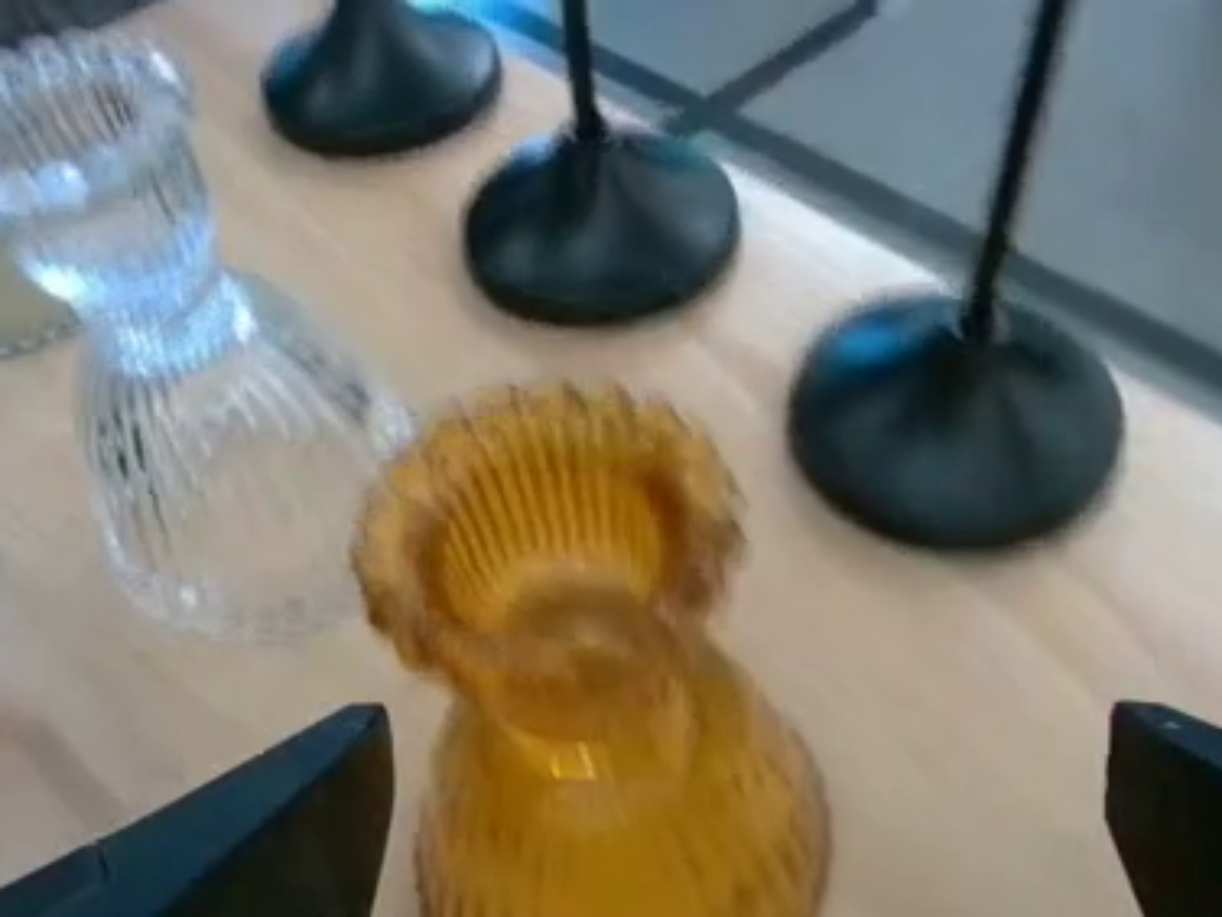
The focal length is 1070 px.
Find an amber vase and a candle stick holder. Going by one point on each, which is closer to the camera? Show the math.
Amber vase: at (625, 830), depth ≈ 14.3 cm
Candle stick holder: at (602, 212), depth ≈ 24.1 cm
Comparison: 14.3 < 24.1
Closer to the camera: amber vase
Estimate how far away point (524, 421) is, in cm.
11.5
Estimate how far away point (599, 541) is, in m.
0.120
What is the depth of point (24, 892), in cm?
6.7
